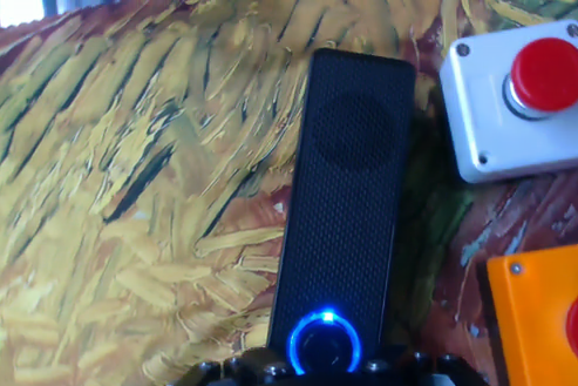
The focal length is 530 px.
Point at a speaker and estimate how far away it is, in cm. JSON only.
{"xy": [334, 271], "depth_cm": 27.2}
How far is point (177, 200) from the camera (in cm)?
33.4
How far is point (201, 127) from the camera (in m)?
0.341
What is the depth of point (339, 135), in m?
0.282
